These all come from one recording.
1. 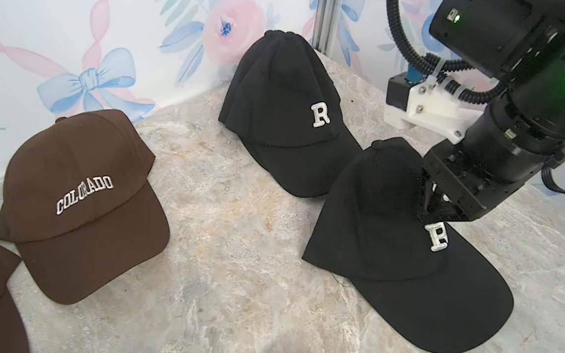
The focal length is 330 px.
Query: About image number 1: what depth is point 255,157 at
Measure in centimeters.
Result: 52.3
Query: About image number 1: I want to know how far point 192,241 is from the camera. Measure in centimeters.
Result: 42.1
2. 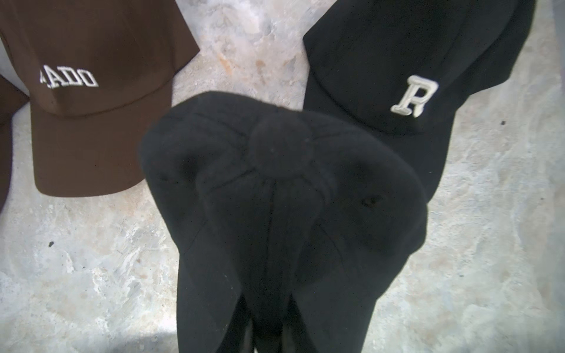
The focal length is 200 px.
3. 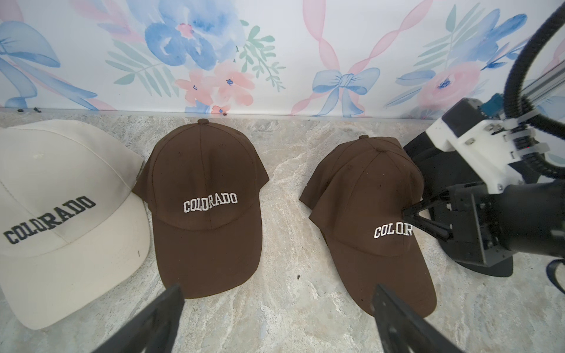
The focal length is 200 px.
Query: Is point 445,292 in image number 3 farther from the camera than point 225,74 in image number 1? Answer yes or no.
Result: No
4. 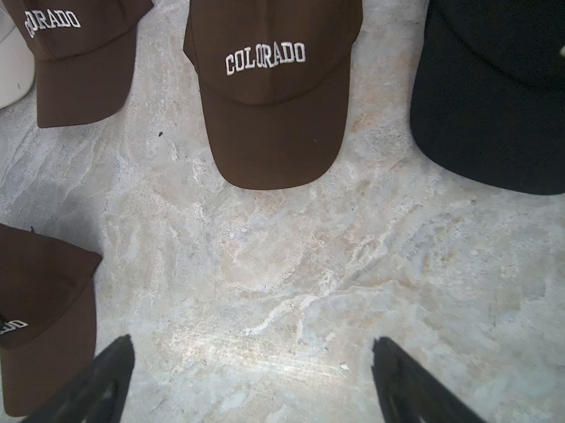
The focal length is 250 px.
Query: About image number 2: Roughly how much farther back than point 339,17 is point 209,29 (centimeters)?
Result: 5.0
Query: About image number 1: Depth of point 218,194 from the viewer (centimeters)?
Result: 47.6
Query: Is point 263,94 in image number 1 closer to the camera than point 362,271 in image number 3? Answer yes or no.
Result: No
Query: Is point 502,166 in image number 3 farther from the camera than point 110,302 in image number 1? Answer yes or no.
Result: No
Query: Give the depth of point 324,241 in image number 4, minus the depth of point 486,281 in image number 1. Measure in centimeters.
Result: -12.3
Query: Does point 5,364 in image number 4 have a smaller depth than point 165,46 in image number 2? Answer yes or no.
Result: No
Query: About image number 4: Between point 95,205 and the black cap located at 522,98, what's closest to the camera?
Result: black cap located at 522,98
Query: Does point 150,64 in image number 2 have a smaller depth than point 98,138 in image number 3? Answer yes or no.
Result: Yes
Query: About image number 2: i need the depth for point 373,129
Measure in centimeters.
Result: 21.2
